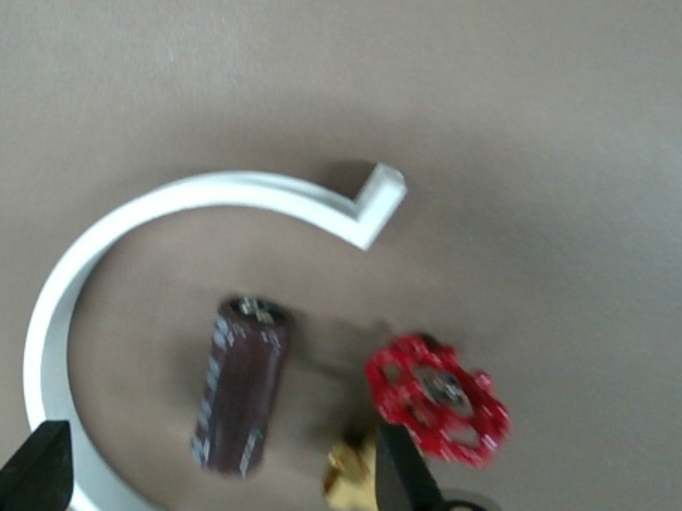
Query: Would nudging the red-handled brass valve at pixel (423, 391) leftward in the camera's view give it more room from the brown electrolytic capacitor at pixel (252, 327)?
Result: No
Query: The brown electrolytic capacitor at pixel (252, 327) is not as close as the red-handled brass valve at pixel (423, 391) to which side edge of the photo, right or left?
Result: Right
